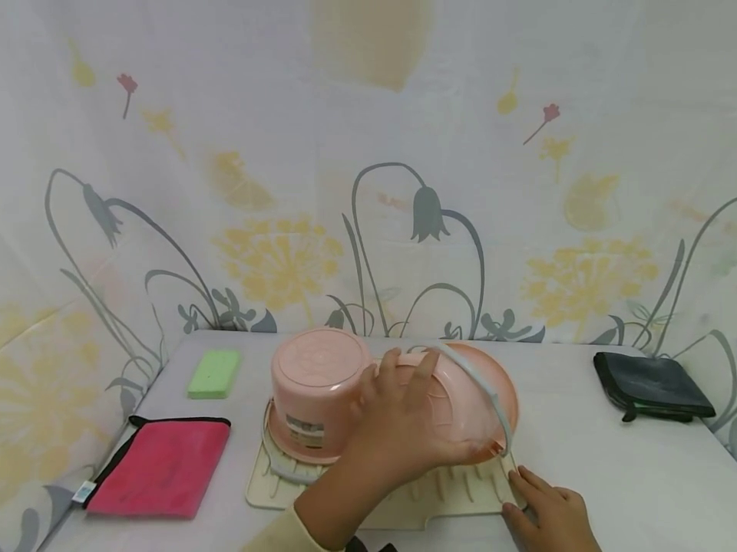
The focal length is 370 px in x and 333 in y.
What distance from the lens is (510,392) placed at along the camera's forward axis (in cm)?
51.9

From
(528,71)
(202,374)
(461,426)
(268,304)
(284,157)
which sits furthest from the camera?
(268,304)

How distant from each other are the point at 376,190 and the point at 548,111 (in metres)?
0.27

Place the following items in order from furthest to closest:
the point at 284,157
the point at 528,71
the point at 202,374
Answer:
the point at 202,374, the point at 284,157, the point at 528,71

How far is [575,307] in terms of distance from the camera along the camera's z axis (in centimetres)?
74.8

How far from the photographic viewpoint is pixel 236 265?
694mm

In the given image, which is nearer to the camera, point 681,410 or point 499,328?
point 681,410

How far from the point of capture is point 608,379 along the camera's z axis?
701 millimetres

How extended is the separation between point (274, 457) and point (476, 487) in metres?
0.30

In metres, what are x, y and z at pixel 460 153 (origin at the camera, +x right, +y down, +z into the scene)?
(0.139, -0.206, 0.563)

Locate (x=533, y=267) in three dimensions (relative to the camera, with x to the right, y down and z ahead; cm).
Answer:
(30.7, -1.7, 68.8)

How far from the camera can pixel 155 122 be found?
54.1 cm

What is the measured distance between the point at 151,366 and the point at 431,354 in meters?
0.52

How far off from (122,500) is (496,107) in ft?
2.55

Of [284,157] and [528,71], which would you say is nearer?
[528,71]

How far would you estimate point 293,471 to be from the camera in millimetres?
549

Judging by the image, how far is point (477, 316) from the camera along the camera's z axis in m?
0.78

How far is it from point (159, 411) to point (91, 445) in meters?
0.12

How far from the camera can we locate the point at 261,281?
72.0cm

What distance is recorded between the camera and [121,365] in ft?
1.90

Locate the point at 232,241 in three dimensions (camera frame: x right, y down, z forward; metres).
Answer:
(-0.240, -0.068, 0.661)

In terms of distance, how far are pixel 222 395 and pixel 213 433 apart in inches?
3.85

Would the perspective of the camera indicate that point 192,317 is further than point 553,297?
Yes
